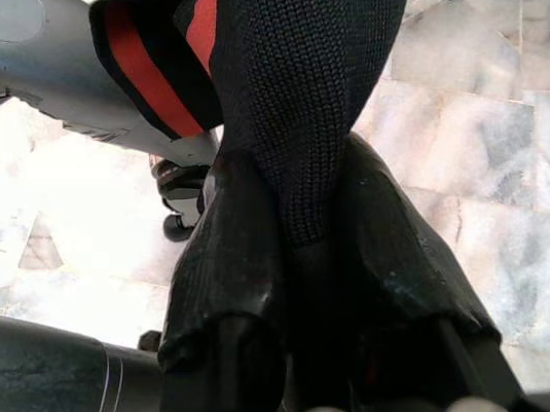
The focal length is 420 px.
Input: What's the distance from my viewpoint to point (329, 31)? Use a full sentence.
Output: From where the picture was taken, point (329, 31) is about 6.4 centimetres away.
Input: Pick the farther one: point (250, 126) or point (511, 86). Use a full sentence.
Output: Measured from the camera, the farther of point (250, 126) and point (511, 86) is point (511, 86).
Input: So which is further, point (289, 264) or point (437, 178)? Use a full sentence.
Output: Looking at point (289, 264) and point (437, 178), the one further back is point (437, 178).
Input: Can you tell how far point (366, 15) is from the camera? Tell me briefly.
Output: The z-distance from the camera to point (366, 15) is 6.7 centimetres.
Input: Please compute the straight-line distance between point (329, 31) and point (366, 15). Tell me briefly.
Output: From point (329, 31) to point (366, 15) it is 0.9 centimetres.
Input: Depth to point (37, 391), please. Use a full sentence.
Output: The distance from the camera to point (37, 391) comes out to 22.4 centimetres.
